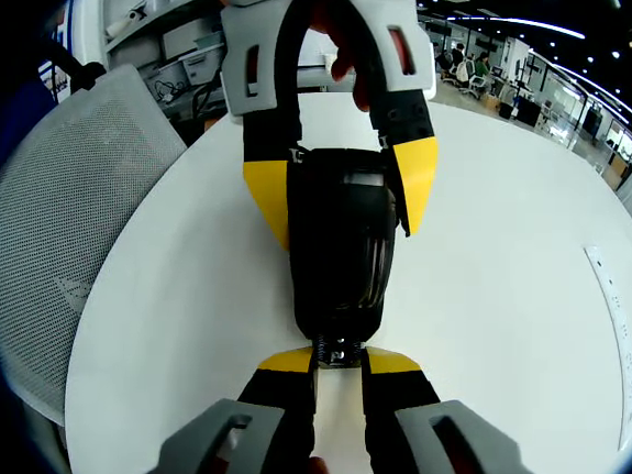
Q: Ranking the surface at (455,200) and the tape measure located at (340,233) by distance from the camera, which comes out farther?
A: the surface at (455,200)
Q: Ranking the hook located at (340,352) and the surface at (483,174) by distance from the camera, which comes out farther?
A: the surface at (483,174)
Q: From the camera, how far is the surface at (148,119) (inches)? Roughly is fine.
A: approx. 10 in
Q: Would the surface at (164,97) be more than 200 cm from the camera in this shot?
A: no
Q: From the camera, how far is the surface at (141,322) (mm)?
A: approx. 136 mm
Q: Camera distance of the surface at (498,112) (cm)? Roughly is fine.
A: approx. 275 cm
